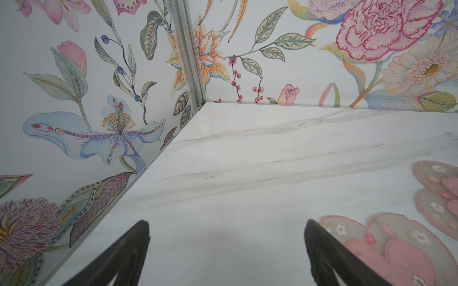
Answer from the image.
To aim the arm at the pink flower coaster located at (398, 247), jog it 0.176 m to the right and 0.078 m down.
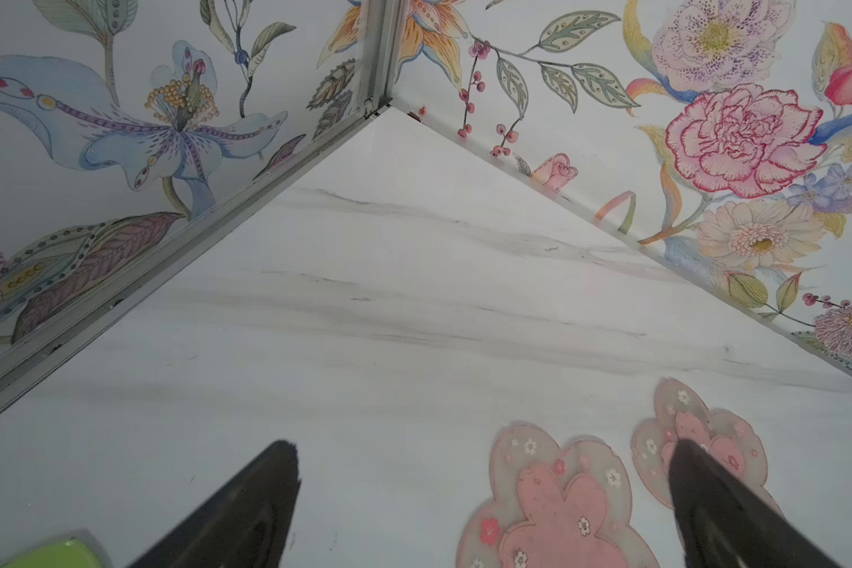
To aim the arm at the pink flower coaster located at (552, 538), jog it 0.051 m to the right and 0.209 m down.
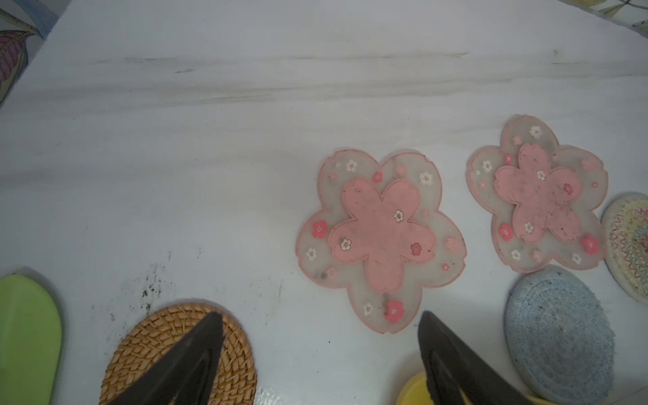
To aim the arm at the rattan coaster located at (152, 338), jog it 0.125 m to the left and 0.078 m down.
